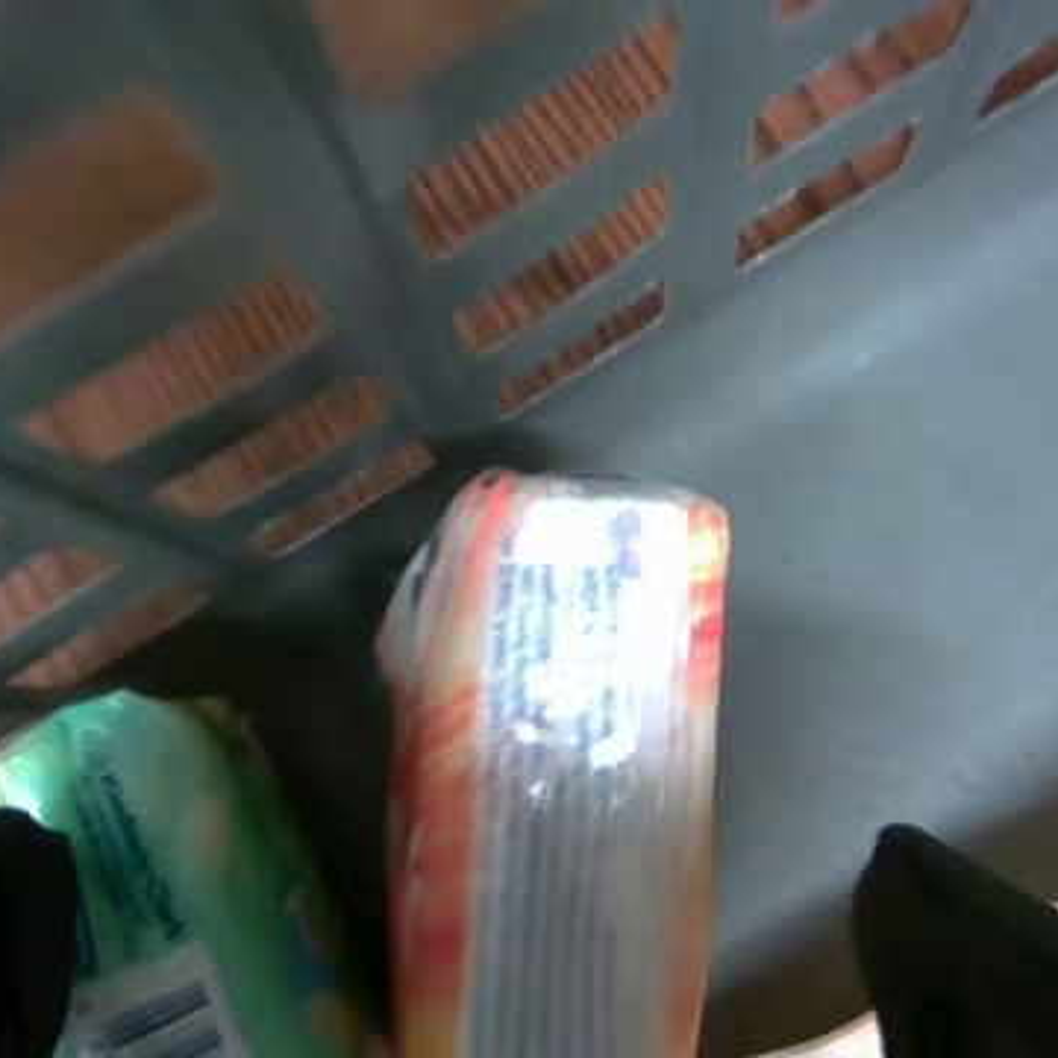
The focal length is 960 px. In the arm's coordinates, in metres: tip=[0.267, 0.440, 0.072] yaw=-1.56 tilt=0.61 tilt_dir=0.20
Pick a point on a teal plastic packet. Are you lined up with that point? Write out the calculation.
Teal plastic packet: at (213, 980)
Spot straight below the gripper: (447, 870)
Gap right in the picture ≈ -0.023 m
Gap up in the picture ≈ -0.011 m
Picture right, in the arm's axes = (cos(yaw), sin(yaw)) = (cos(-1.56), sin(-1.56)) = (0.011, -1.000)
Picture up, in the arm's axes = (-sin(yaw), cos(yaw)) = (1.000, 0.011)
Move = gap right × picture right + gap up × picture up = -0.023 × (0.011, -1.000) + (-0.011) × (1.000, 0.011) = (-0.011, 0.023) m
Goal = tip + move = (0.267, 0.440) + (-0.011, 0.023) = (0.256, 0.463) m
Distance to move = √((-0.011)² + 0.023²) = 0.025 m
Lined up (within 0.02 m)? 0.025 ≥ 0.02, so no
